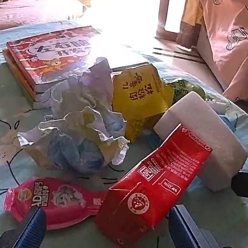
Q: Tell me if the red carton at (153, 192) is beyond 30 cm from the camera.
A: No.
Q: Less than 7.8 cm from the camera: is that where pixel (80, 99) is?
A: No.
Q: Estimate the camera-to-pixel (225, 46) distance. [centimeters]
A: About 125.3 cm.
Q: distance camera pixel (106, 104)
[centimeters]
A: It's 16.8 cm away.
